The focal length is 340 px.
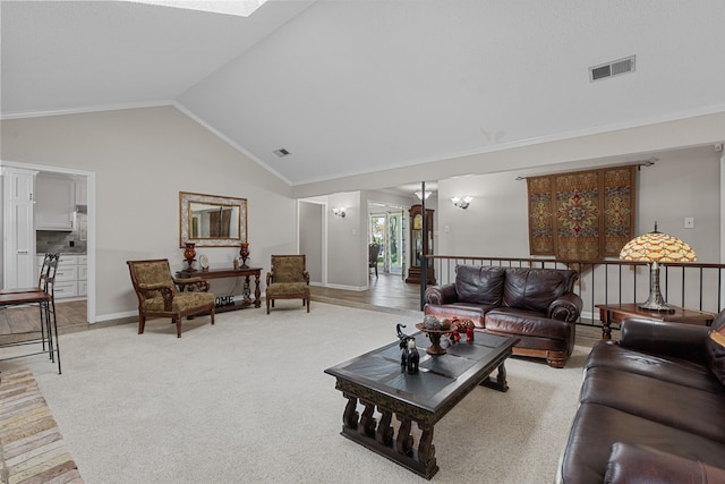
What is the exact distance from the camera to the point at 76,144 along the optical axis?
4.49m

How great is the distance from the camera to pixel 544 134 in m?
4.12

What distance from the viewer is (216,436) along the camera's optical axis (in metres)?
2.04

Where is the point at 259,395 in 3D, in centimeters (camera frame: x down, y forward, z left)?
(118, 258, 79)

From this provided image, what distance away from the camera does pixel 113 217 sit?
189 inches

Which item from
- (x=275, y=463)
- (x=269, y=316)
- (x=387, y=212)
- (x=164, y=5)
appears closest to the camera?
(x=275, y=463)

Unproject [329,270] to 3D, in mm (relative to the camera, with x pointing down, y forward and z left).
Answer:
(701, 8312, 827)

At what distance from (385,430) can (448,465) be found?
36cm

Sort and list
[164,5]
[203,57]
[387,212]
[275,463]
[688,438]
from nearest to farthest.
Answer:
[688,438], [275,463], [164,5], [203,57], [387,212]

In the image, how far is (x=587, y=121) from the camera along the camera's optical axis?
3.78 meters

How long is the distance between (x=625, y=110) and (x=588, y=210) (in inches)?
77.6

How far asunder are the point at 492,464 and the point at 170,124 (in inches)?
237

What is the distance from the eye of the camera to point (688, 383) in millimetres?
1727

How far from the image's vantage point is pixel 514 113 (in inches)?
155

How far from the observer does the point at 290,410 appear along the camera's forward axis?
2338 millimetres

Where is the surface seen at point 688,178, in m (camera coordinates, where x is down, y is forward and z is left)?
(-0.84, 4.43, -4.30)

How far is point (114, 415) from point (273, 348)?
62.5 inches

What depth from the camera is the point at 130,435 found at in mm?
2055

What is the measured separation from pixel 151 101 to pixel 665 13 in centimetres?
601

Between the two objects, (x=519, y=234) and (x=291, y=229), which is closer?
(x=519, y=234)

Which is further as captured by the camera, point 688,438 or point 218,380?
point 218,380

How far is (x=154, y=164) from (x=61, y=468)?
4.51 m

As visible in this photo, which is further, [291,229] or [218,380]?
[291,229]
